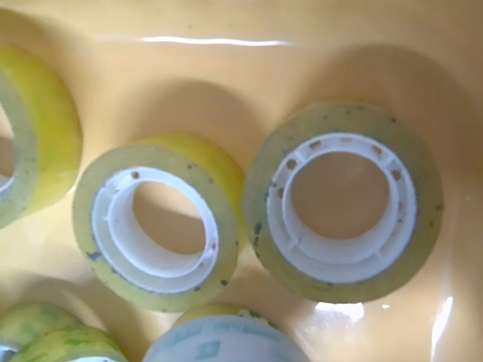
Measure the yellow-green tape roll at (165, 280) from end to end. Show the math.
Physical size ≈ 4.4 cm
Edges: (157, 137), (159, 310)
Apparent size = sqrt((159 - 157)^2 + (310 - 137)^2) = 173 px
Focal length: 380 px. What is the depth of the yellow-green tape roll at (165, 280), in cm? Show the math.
Depth = focal length * physical size / apparent size = 380 * 4.4 / 173 = 9.7 cm
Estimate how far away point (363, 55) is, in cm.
9.2
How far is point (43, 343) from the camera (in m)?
0.12
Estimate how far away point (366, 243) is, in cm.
9.4
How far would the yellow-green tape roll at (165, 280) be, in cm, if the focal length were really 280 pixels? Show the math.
Depth = focal length * physical size / apparent size = 280 * 4.4 / 173 = 7.1 cm
